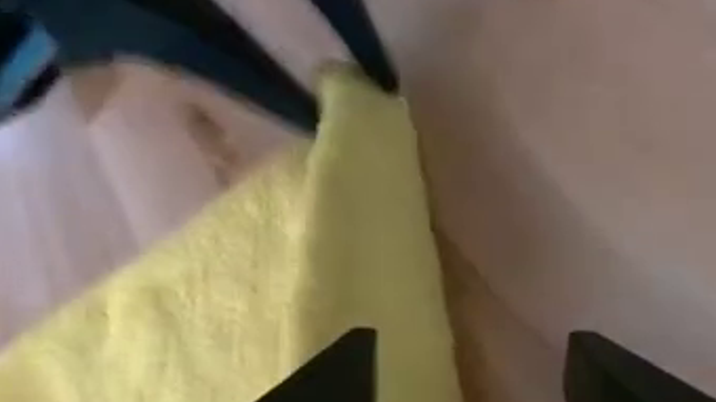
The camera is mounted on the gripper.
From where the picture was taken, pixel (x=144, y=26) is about 18.4 centimeters away.
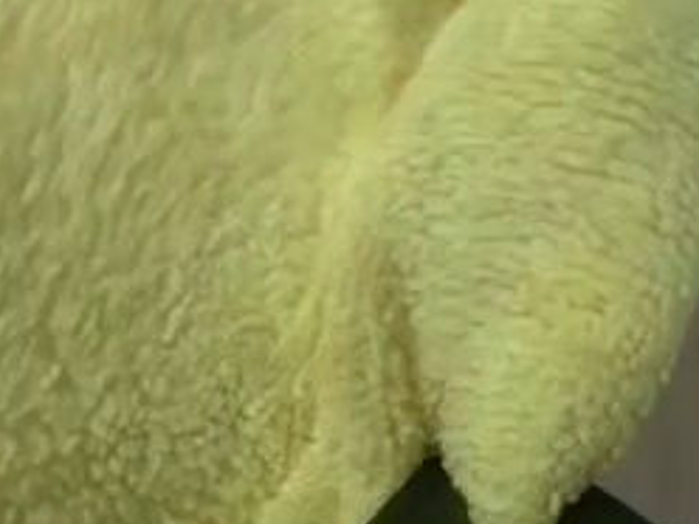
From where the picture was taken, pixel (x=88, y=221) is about 11.3 centimeters away.
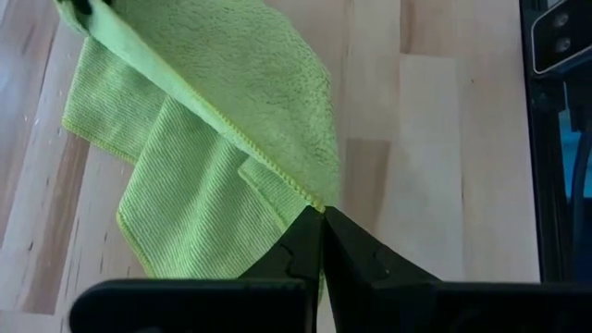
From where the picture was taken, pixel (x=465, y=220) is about 17.6 centimeters away.
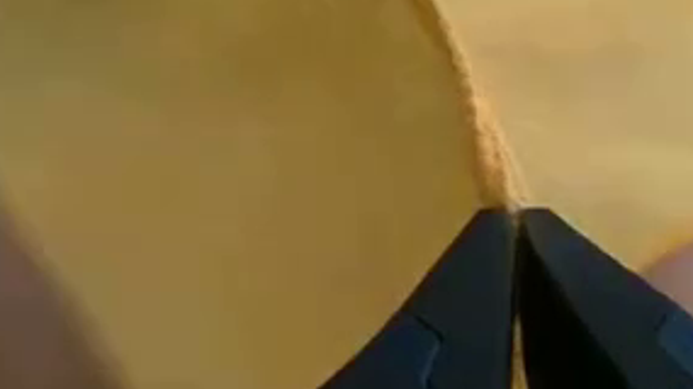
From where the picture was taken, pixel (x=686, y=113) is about 19.9 centimeters away.
